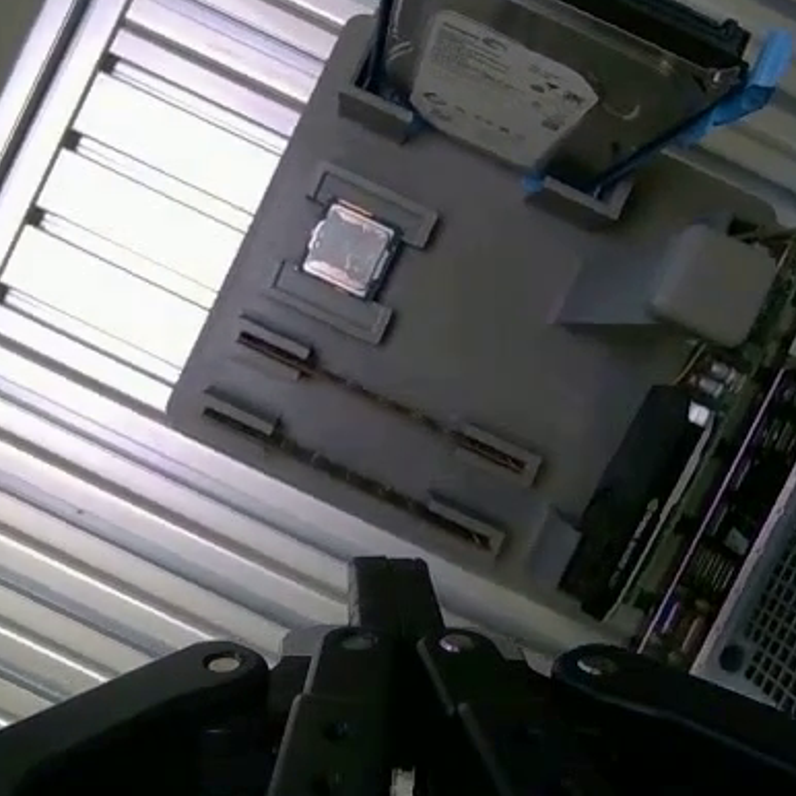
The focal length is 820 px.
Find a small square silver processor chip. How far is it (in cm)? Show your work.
Location: (351, 250)
Endpoints: (312, 231), (386, 268)
Size in pixels = √((386 − 312)² + (268 − 231)²) = 83 px
True size ≈ 3.6 cm
Depth = focal length × true size / size in pixels = 820 × 3.6 / 83 = 35.6 cm
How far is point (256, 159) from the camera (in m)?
0.375
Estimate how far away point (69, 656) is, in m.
0.380
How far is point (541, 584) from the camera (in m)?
0.372
